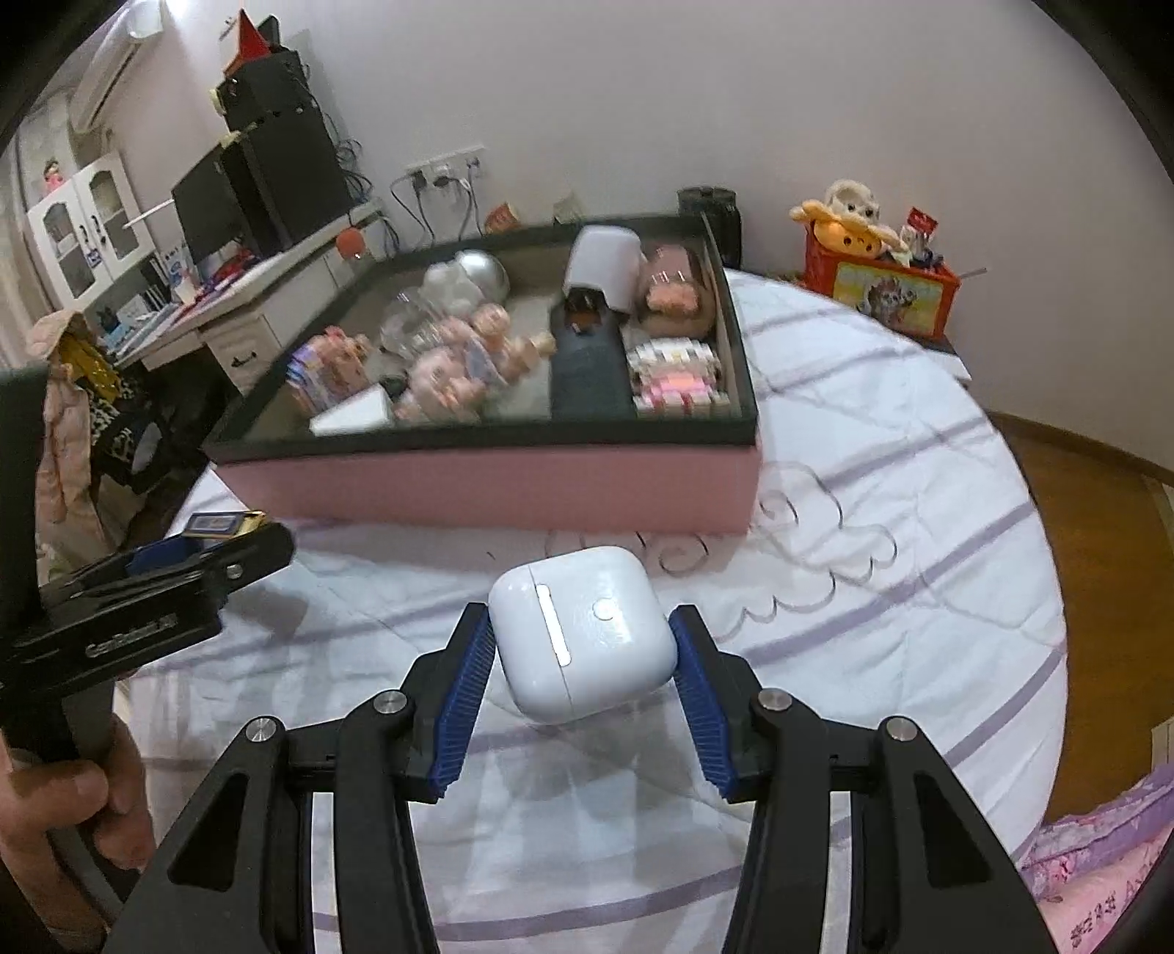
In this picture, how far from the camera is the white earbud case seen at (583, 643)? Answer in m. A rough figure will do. 0.10 m
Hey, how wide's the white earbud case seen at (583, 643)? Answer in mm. 41 mm
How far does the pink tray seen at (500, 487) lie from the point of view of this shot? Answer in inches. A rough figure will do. 7 in
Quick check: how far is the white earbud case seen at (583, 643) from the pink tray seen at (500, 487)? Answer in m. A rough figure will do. 0.09 m
